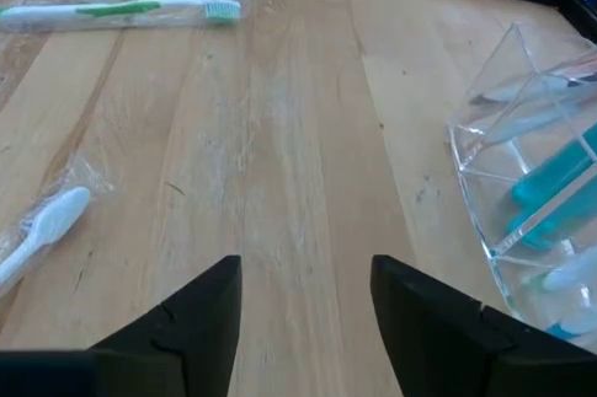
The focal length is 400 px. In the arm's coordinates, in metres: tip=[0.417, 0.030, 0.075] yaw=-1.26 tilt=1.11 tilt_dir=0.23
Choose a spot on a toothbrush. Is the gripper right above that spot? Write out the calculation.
Toothbrush: pixel (220, 9)
Going straight down, the gripper lands at: (263, 367)
Gap right in the picture ~ -0.043 m
Gap up in the picture ~ 0.269 m
Picture right, in the arm's axes = (cos(yaw), sin(yaw)) = (cos(-1.26), sin(-1.26)) = (0.306, -0.952)
Picture up, in the arm's axes = (-sin(yaw), cos(yaw)) = (0.952, 0.306)
Move = gap right * picture right + gap up * picture up = -0.043 * (0.306, -0.952) + 0.269 * (0.952, 0.306) = (0.243, 0.123) m
Goal = tip + move = (0.417, 0.030) + (0.243, 0.123) = (0.660, 0.153) m
Length of the move = sqrt(0.243**2 + 0.123**2) = 0.272 m
Lined up (within 0.02 m)? 0.272 >= 0.02, so no
